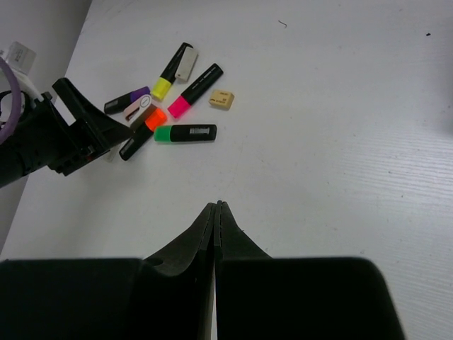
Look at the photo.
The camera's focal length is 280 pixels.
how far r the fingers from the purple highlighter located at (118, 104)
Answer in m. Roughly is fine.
about 0.43 metres
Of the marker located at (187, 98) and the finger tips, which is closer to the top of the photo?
the marker located at (187, 98)
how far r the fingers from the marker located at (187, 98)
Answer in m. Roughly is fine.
about 0.32 metres
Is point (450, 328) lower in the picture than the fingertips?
yes
